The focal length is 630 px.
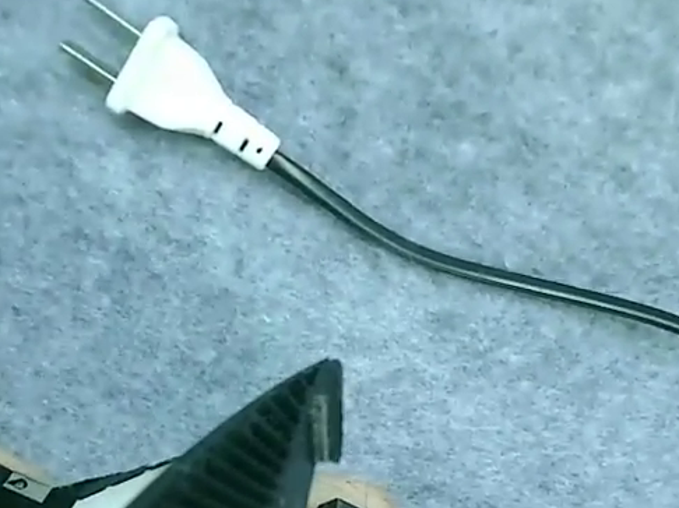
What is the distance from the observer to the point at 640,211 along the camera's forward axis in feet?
0.528

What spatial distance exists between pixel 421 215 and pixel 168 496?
0.098 meters

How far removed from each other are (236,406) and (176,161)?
76mm

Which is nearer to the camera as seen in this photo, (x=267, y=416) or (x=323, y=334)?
(x=267, y=416)

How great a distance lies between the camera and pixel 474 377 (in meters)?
0.184

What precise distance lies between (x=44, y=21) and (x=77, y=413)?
0.365ft

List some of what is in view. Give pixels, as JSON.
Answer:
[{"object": "short black cord", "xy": [488, 271]}]

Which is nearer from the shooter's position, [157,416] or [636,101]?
[636,101]

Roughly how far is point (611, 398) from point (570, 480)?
0.033 meters

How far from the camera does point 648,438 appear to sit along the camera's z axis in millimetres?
188

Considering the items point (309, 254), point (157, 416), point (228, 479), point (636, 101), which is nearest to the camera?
point (228, 479)

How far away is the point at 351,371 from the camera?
184 millimetres

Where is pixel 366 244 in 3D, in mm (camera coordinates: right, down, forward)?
(7, -2, 169)

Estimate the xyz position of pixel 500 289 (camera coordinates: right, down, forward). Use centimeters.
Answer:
(4.5, 1.0, 17.2)

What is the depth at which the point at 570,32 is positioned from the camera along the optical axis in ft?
0.475

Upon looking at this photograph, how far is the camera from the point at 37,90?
6.24 inches

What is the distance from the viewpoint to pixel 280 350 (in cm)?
18.4

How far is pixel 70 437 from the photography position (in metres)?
0.200
